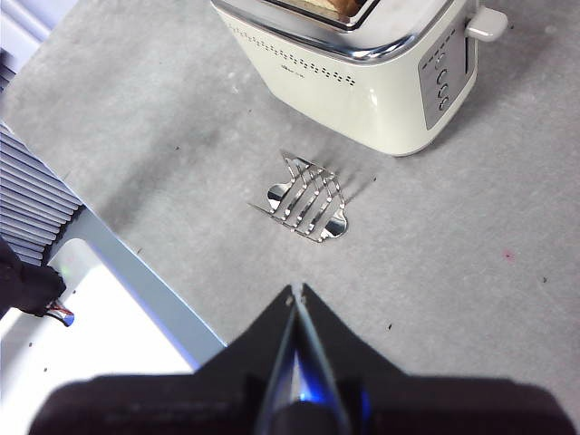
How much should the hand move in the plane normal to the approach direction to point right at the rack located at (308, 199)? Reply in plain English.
To line the gripper up with the rack located at (308, 199) in its own frame, it should move 1.4 centimeters to the right and 8.8 centimeters down.
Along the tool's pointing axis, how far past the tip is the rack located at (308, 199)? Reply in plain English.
Only counting the approach direction, the rack located at (308, 199) is forward of the fingertip plane by 36.3 centimeters.
